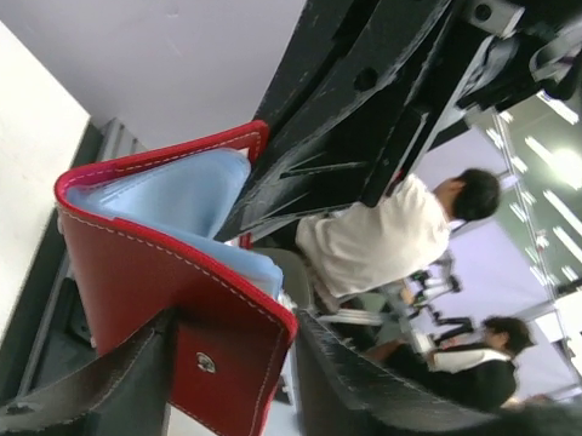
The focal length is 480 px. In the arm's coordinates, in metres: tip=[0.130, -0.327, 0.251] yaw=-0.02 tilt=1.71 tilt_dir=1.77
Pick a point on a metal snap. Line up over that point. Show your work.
Metal snap: pixel (206, 360)
Spot straight below the gripper: left of the picture
Offset right in the picture ≈ 0.003 m
Offset up in the picture ≈ -0.010 m
Picture right, in the arm's axes = (cos(yaw), sin(yaw)) = (cos(-0.02), sin(-0.02)) = (1.000, -0.020)
Picture up, in the arm's axes = (-sin(yaw), cos(yaw)) = (0.020, 1.000)
Move = offset right × picture right + offset up × picture up = 0.003 × (1.000, -0.020) + (-0.010) × (0.020, 1.000) = (0.003, -0.010) m
Target = tip + move = (0.130, -0.327) + (0.003, -0.010) = (0.133, -0.337) m
Distance to move = √(0.003² + (-0.010)²) = 0.010 m
Already lined up (within 0.02 m)? 0.010 < 0.02, so yes
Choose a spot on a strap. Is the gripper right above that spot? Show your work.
Strap: pixel (224, 383)
Spot straight below the gripper: left of the picture
Offset right in the picture ≈ 0.012 m
Offset up in the picture ≈ -0.013 m
Picture right, in the arm's axes = (cos(yaw), sin(yaw)) = (cos(-0.02), sin(-0.02)) = (1.000, -0.020)
Picture up, in the arm's axes = (-sin(yaw), cos(yaw)) = (0.020, 1.000)
Move = offset right × picture right + offset up × picture up = 0.012 × (1.000, -0.020) + (-0.013) × (0.020, 1.000) = (0.012, -0.013) m
Target = tip + move = (0.130, -0.327) + (0.012, -0.013) = (0.142, -0.340) m
Distance to move = √(0.012² + (-0.013)²) = 0.018 m
Lined up (within 0.02 m)? 0.018 < 0.02, so yes
